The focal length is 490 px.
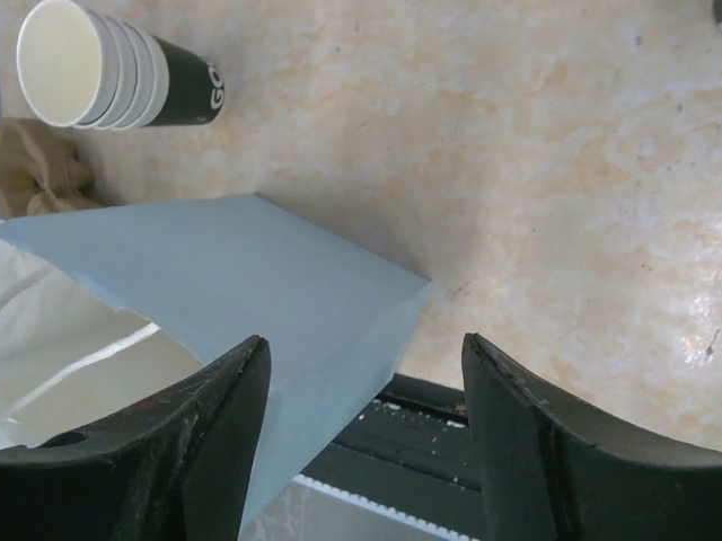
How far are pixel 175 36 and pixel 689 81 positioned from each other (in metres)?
0.469

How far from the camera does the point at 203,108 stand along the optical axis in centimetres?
46.3

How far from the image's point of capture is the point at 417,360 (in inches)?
18.24

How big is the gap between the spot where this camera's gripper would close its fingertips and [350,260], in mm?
265

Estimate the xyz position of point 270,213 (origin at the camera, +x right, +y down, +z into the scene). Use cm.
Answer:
(-8.3, -5.3, 45.5)

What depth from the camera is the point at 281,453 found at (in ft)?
0.846

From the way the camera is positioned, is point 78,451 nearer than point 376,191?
Yes

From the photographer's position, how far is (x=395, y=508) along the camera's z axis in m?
0.500

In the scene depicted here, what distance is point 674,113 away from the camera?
0.339m

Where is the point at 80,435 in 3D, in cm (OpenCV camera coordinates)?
(-4.3, 2.5, 7.5)

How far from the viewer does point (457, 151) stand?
0.410m

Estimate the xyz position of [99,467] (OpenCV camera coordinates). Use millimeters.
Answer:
(-31, 23, 58)

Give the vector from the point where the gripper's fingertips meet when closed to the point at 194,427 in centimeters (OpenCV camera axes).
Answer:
(-3.1, 0.6, -6.2)

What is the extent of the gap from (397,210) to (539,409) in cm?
36.5

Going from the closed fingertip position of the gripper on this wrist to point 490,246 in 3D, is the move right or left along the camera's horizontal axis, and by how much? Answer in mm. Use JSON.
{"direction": "right", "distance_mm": 109}

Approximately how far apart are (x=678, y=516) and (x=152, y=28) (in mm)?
599

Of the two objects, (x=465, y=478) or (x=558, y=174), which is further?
(x=465, y=478)

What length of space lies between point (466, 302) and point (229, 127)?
294 millimetres

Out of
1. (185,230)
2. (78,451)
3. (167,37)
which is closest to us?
(78,451)

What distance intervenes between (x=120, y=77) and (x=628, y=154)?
381mm

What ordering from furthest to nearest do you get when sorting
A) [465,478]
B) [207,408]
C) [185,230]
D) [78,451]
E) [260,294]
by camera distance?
[465,478], [185,230], [260,294], [207,408], [78,451]

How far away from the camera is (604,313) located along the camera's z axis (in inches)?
15.15

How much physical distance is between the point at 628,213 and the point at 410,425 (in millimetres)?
276

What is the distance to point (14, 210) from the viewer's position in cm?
56.5

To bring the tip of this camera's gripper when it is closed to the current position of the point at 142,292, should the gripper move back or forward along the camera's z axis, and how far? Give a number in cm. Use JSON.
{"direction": "forward", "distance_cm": 9.6}

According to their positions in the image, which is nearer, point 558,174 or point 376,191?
point 558,174

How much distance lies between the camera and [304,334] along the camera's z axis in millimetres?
268
